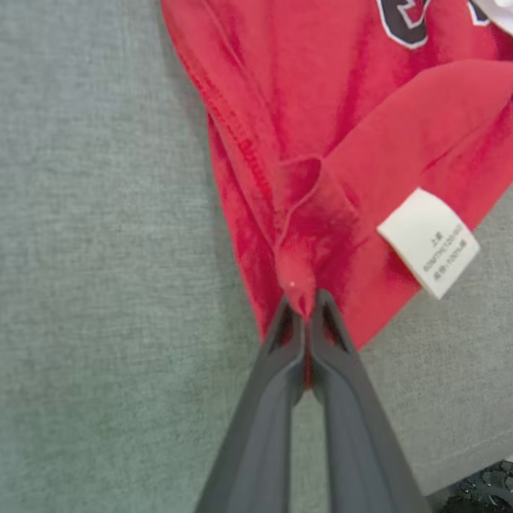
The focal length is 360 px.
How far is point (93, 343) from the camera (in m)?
0.101
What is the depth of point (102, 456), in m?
0.099
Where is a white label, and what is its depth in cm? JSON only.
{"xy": [424, 230], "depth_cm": 13.6}
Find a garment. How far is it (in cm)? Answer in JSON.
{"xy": [380, 98], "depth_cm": 15.1}
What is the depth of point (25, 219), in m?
0.096
